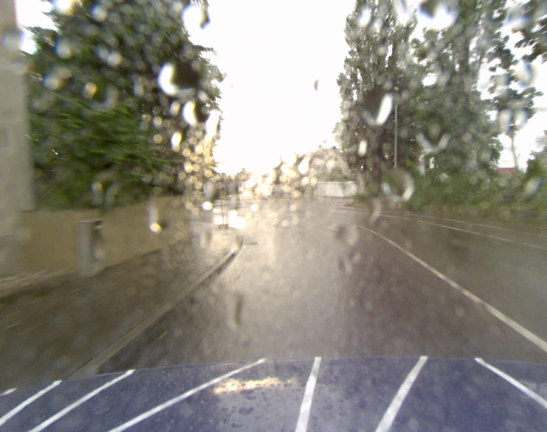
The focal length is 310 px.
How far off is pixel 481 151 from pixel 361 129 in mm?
13038

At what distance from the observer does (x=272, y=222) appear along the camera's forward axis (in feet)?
67.9

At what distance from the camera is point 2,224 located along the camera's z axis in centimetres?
634

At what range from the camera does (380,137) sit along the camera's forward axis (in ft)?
82.7

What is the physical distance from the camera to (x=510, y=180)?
13724 mm

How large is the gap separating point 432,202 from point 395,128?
10.9 m

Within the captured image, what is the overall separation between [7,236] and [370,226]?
12171 mm

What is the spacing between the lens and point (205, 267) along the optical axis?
7.76 metres

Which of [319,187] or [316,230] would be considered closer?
[316,230]

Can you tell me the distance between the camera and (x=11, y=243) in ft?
21.3

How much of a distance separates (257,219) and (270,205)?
15131 mm

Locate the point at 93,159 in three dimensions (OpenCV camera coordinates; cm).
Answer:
(-337, -111, 656)

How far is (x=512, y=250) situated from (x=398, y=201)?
11230 mm

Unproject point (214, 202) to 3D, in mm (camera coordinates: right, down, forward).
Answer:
(-8017, -1973, 47285)

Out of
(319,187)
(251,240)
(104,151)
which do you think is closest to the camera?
(104,151)

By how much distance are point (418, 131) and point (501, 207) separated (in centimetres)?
1347

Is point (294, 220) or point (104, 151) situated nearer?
point (104, 151)

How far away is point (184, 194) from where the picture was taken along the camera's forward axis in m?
11.7

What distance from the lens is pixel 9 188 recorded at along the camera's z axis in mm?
6449

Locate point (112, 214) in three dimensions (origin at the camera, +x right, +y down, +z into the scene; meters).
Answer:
(-3.46, -0.06, 7.54)

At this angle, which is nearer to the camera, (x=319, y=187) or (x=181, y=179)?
(x=181, y=179)

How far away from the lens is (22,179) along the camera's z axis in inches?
263

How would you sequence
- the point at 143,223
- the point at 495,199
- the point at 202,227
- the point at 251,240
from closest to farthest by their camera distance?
the point at 143,223 < the point at 251,240 < the point at 495,199 < the point at 202,227
